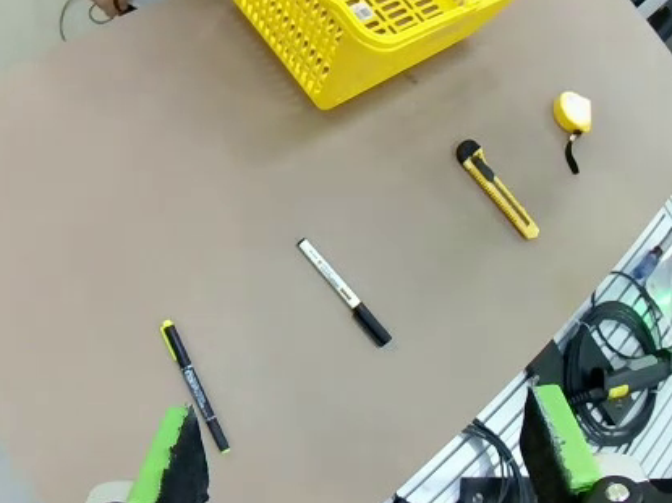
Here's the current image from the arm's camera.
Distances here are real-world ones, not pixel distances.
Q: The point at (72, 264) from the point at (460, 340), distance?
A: 16.1 inches.
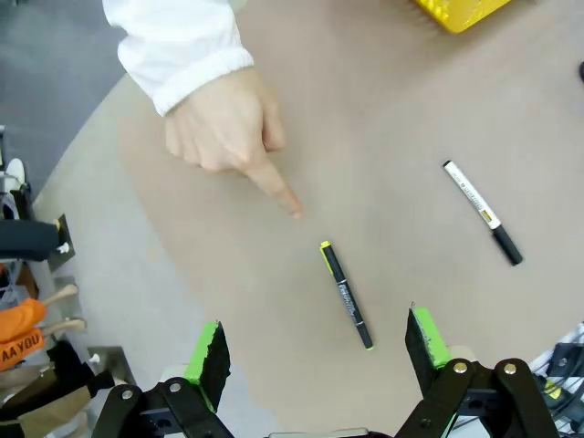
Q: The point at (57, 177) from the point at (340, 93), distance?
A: 82.3 inches.
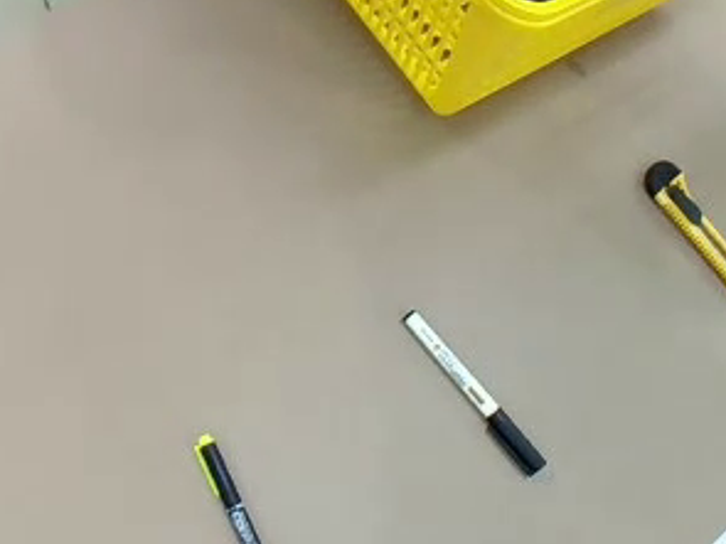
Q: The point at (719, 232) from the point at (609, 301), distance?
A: 5.1 inches.
